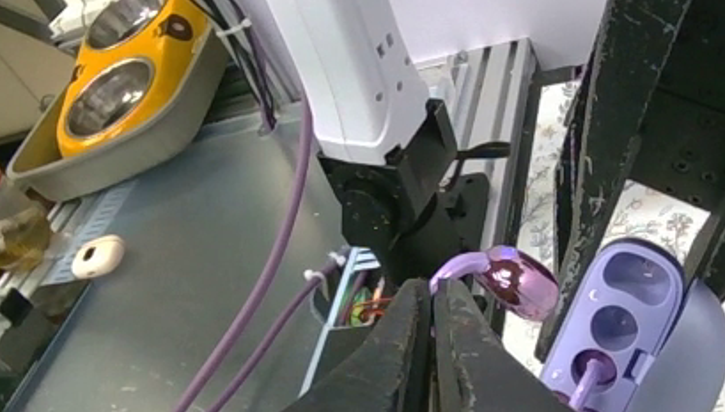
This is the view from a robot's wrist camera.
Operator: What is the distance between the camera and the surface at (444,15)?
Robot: roughly 79.0cm
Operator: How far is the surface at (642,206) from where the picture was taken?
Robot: roughly 54.4cm
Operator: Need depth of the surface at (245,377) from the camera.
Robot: roughly 59.5cm
